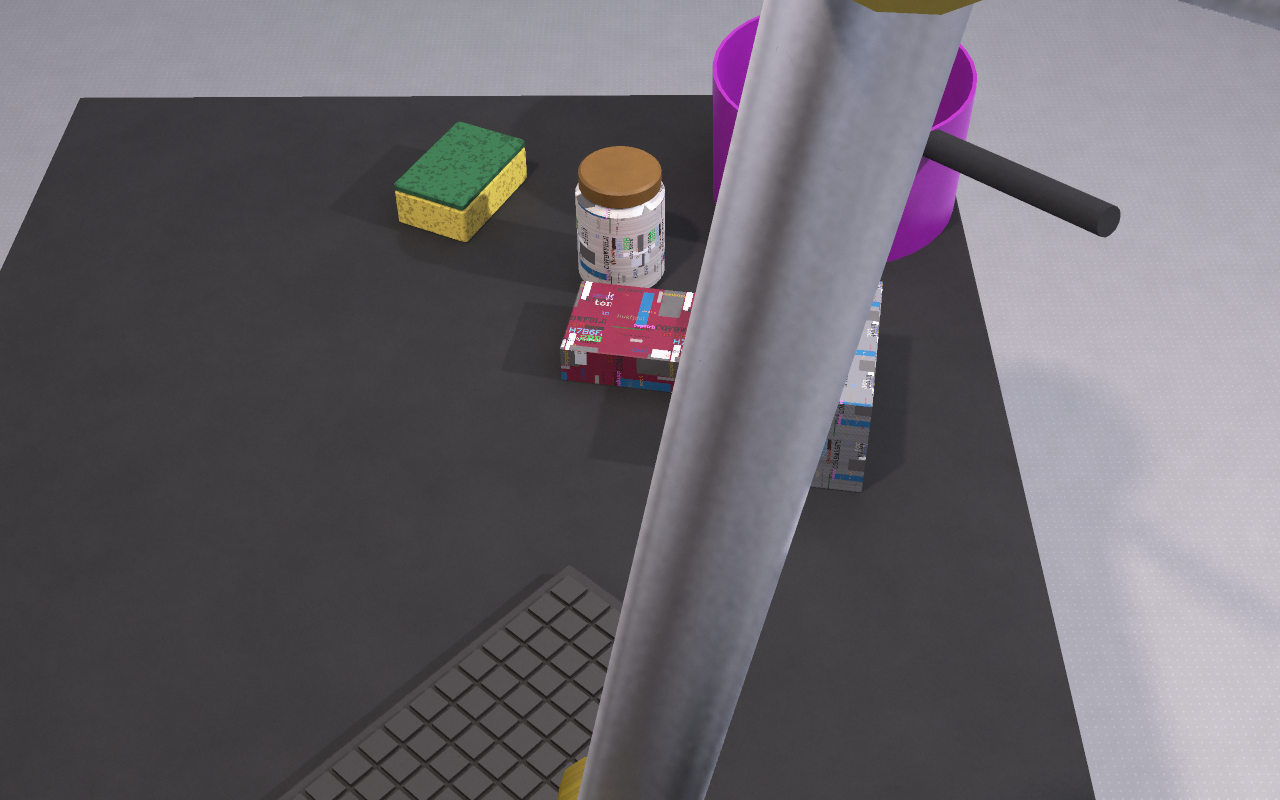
Which is closer to where the photo was taken from, the sponge near (461, 181) or pixel (801, 236)?
Answer: Pixel (801, 236) is closer to the camera.
Tell me if the jar near (620, 217) is farther away than pixel (479, 720). Return a boolean.
Answer: True
what depth is the box near (625, 336) at
Answer: About 112.4 centimetres.
Is distance camera to pixel (452, 164) smaller than 67 centimetres? Return a boolean.
Answer: False
What's farther from the viewpoint: pixel (1237, 412) or pixel (497, 56)?
Answer: The farther one is pixel (497, 56).
